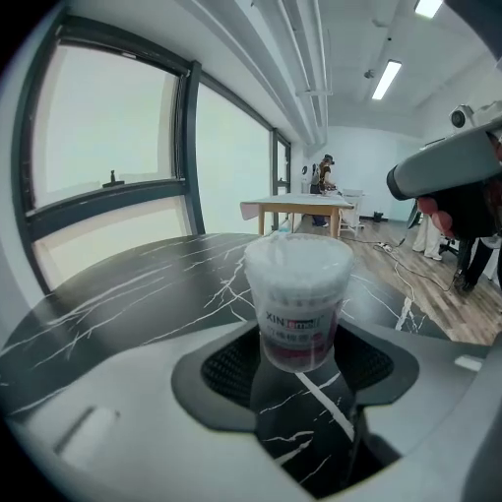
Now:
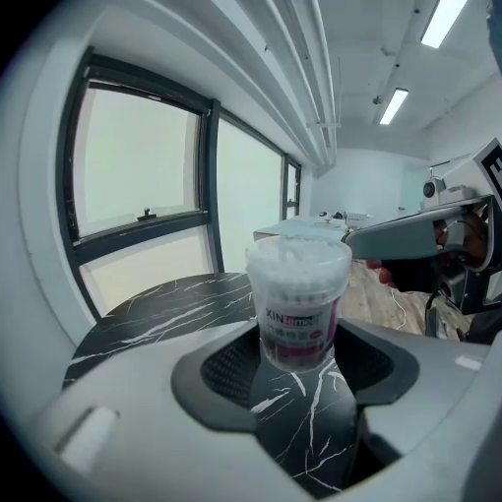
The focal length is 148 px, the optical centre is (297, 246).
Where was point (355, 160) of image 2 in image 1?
[347, 138]
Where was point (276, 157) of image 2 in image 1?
[263, 132]
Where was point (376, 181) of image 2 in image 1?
[370, 159]
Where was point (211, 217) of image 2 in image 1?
[189, 185]
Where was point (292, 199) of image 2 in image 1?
[283, 178]
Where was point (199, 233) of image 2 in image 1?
[176, 205]
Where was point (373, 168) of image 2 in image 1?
[366, 146]
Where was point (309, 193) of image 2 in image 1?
[300, 172]
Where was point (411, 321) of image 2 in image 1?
[420, 297]
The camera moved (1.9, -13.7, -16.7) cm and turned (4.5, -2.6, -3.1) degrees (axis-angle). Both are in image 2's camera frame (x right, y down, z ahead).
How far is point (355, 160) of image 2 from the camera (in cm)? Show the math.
Same point in image 1: (347, 138)
Lens distortion: too large to triangulate
Depth by eye ≈ 362.2 cm
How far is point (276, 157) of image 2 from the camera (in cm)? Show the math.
Same point in image 1: (263, 132)
Lens distortion: too large to triangulate
Depth by eye ≈ 213.3 cm
